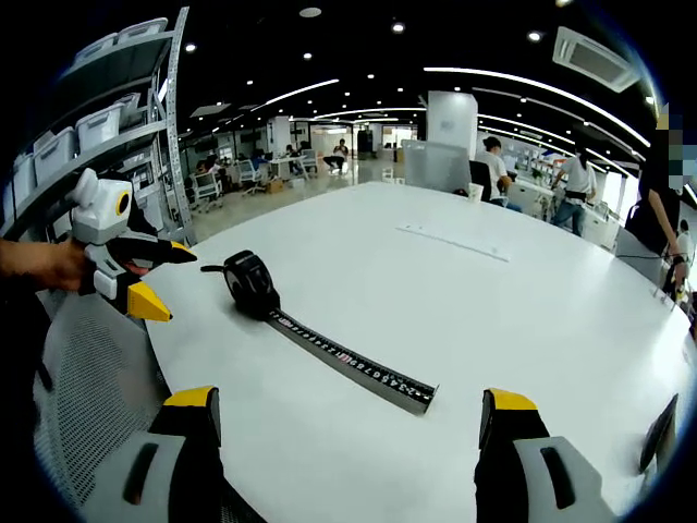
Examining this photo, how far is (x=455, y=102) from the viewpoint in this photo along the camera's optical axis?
351.4 centimetres

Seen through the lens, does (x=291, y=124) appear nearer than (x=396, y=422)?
No

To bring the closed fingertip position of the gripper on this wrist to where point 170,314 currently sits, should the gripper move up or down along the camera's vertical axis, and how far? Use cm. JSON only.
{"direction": "up", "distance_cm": 3.1}

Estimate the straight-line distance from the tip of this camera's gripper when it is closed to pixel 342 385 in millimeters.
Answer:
110

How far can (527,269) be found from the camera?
0.40 m

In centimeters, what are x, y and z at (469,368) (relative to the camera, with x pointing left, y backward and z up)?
(-13.6, -22.5, -10.4)

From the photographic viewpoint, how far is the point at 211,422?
0.07m

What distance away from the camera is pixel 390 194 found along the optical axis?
0.92 meters

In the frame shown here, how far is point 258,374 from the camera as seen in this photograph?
232 millimetres

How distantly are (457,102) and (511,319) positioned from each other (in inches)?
212.74

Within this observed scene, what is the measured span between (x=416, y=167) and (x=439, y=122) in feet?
13.78

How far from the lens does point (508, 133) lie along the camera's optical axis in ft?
13.56

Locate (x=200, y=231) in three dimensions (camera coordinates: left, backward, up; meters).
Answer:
(2.307, -2.946, 0.716)

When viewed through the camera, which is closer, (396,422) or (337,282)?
(396,422)

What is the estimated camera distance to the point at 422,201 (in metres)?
0.82

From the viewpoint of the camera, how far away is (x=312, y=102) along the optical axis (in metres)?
4.58

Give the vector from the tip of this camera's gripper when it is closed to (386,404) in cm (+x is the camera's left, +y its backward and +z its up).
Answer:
(-3.0, -7.5, -6.2)

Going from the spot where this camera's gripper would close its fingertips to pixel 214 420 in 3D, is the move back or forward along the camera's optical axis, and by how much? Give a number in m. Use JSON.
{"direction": "back", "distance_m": 0.050}

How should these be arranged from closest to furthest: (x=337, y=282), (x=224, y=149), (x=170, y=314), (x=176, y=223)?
(x=170, y=314)
(x=337, y=282)
(x=176, y=223)
(x=224, y=149)

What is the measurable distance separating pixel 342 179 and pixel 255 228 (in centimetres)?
437.8

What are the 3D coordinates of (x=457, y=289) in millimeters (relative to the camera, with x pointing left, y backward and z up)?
(-175, -351, -18)

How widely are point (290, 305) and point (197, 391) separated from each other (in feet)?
0.82

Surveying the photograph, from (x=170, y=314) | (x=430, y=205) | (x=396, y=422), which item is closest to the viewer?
(x=170, y=314)

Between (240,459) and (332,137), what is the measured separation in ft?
19.91

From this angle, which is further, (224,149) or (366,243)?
(224,149)

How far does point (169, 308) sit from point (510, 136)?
23.112ft

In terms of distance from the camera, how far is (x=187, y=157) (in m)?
4.04
